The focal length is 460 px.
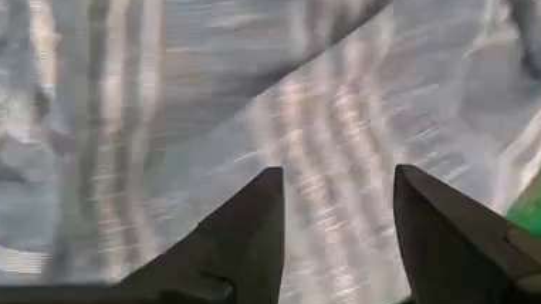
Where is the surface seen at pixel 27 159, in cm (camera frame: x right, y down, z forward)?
(-9.3, 0.3, 18.3)

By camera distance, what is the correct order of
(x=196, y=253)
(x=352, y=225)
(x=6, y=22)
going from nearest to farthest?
1. (x=196, y=253)
2. (x=6, y=22)
3. (x=352, y=225)

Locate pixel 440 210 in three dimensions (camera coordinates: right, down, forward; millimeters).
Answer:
(31, 11, 83)

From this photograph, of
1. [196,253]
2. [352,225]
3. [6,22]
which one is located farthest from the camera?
[352,225]

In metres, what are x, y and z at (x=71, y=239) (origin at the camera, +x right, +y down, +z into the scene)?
(-0.093, 0.040, 0.225)

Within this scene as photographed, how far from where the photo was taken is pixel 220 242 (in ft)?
0.227

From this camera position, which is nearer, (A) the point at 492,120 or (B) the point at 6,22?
(B) the point at 6,22

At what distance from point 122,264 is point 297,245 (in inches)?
3.32

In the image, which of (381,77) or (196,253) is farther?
(381,77)

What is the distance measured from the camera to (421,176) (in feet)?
0.325

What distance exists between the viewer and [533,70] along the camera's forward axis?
283mm

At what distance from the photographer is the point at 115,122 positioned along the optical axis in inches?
8.55

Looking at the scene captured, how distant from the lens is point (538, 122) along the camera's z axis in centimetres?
26.2

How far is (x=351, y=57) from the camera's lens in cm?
21.9

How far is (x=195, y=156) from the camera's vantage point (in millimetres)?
222

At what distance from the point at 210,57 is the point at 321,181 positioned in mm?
80

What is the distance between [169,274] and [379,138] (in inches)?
7.47

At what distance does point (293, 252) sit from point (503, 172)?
0.131 m

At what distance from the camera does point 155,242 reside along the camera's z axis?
0.766ft

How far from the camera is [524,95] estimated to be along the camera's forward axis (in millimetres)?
271

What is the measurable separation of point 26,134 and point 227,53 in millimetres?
92

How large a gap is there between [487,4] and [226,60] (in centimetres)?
14.3

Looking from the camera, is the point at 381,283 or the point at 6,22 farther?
the point at 381,283
